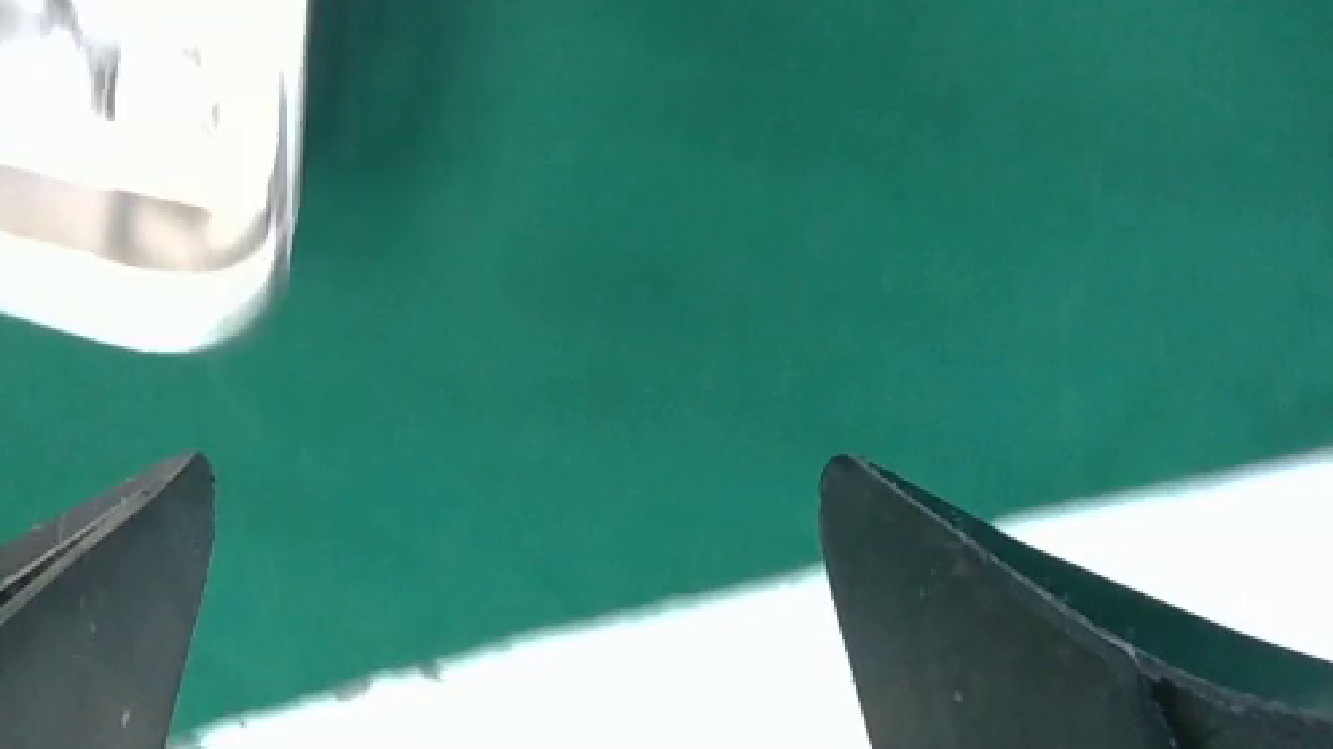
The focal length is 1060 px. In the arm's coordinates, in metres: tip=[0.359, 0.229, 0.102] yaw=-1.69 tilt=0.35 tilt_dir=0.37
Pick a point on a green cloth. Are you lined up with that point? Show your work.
Green cloth: at (827, 73)
Going straight down, the gripper lands at: (588, 208)
Offset right in the picture ≈ 0.046 m
Offset up in the picture ≈ 0.032 m
Picture right, in the arm's axes = (cos(yaw), sin(yaw)) = (cos(-1.69), sin(-1.69)) = (-0.119, -0.993)
Picture up, in the arm's axes = (-sin(yaw), cos(yaw)) = (0.993, -0.119)
Move = offset right * picture right + offset up * picture up = 0.046 * (-0.119, -0.993) + 0.032 * (0.993, -0.119) = (0.026, -0.049) m
Target = tip + move = (0.359, 0.229) + (0.026, -0.049) = (0.385, 0.180) m
Distance to move = sqrt(0.026^2 + (-0.049)^2) = 0.055 m
Lined up (within 0.02 m)? 0.055 >= 0.02, so no
